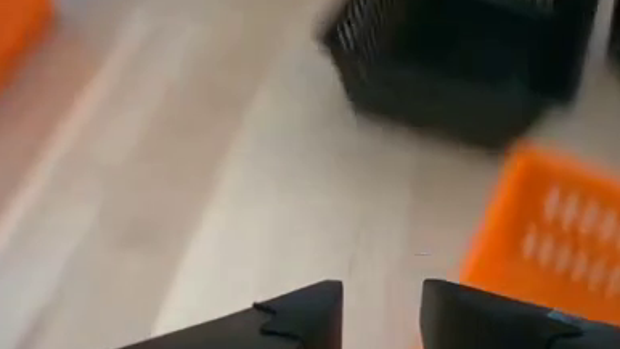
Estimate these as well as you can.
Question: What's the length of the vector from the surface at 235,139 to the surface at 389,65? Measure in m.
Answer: 0.086 m

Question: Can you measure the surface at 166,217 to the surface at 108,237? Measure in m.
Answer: 0.027 m

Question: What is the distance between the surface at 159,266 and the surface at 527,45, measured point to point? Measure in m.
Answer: 0.232 m

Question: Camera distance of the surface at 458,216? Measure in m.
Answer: 0.234 m

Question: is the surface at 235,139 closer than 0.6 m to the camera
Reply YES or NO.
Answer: YES

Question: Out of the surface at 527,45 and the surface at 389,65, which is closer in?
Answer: the surface at 389,65

